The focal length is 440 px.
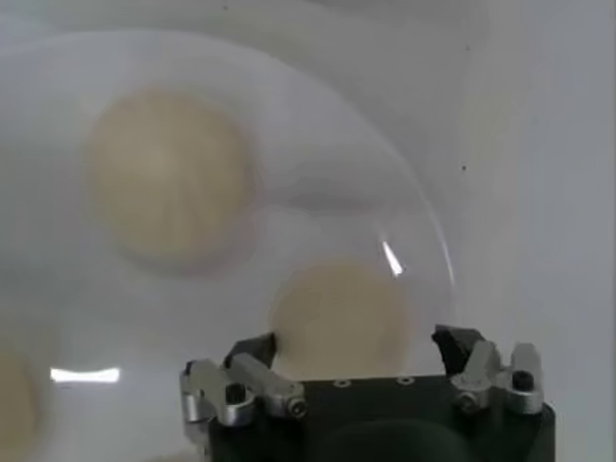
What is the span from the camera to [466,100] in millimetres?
320

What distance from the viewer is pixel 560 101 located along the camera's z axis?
350 millimetres

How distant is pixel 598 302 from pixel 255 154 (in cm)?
29.4

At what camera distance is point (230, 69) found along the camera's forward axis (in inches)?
9.72

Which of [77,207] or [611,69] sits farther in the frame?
[611,69]

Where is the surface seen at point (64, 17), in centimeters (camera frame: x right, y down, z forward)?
(-13.0, -11.4, 24.3)

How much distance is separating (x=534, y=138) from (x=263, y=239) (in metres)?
0.234

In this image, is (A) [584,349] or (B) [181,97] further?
(A) [584,349]

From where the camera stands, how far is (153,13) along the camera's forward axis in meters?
0.258

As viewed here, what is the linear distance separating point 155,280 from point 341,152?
130 mm

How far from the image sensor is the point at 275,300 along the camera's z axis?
0.252 m

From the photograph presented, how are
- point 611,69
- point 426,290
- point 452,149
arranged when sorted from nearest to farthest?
point 426,290
point 452,149
point 611,69

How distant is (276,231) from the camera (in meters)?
0.259

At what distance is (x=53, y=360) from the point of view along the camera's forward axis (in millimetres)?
219

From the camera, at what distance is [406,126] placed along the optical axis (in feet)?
0.989

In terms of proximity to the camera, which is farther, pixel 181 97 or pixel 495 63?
pixel 495 63

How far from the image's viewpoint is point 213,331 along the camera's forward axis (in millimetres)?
244

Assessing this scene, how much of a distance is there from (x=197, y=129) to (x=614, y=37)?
1.258ft

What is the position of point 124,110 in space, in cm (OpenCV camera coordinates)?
(-9.5, -6.2, 23.3)

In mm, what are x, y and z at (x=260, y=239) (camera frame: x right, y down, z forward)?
(-27, 5, 256)

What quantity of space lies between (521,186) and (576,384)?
15.8 centimetres

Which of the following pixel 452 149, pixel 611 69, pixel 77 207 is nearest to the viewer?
pixel 77 207

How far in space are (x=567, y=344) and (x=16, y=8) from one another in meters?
0.414
